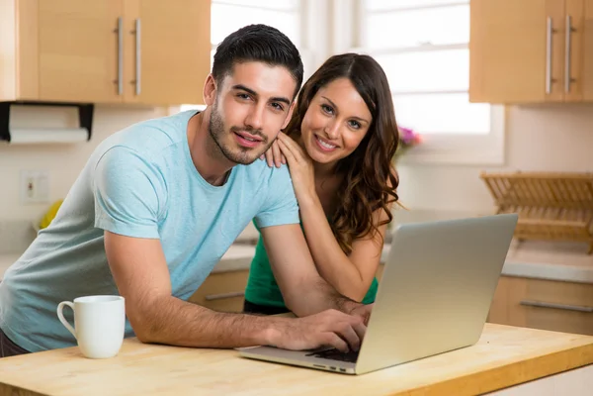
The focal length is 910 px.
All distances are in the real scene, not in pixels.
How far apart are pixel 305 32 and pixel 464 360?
321 cm

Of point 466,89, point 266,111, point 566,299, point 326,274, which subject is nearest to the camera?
point 266,111

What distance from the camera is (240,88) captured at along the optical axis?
6.18 ft

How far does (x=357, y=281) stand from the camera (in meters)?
2.41

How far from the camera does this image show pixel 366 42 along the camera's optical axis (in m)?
4.54

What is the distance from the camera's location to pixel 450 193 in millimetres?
4156

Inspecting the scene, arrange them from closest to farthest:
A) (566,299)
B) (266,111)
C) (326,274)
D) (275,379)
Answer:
(275,379) → (266,111) → (326,274) → (566,299)

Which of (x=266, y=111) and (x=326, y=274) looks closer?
(x=266, y=111)

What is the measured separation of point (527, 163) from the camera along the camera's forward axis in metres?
3.94

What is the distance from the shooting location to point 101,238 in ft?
6.28

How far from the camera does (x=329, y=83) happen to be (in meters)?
2.51

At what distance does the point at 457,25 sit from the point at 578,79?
0.91 metres

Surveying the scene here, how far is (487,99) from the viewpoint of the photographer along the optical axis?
3.67 meters

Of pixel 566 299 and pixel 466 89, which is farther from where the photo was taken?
pixel 466 89

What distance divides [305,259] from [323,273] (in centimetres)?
30

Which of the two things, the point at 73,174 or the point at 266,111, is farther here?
the point at 73,174

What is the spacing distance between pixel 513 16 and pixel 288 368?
2.50m

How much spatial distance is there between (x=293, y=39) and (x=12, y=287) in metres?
2.68

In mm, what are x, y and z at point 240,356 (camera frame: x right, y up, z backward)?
(-96, -272, -1554)

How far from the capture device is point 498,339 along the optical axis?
1.76 metres

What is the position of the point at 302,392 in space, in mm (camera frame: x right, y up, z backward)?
(9, -282, -1316)

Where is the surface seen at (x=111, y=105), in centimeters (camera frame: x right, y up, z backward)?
(-78, 39, -381)

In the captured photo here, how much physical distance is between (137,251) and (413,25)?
117 inches
